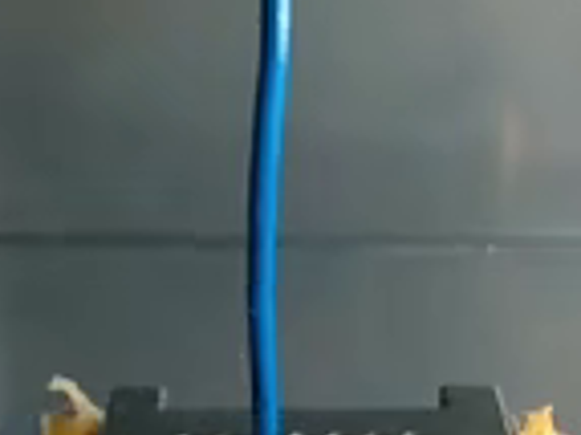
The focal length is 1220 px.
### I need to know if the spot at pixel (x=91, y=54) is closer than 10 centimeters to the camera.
no

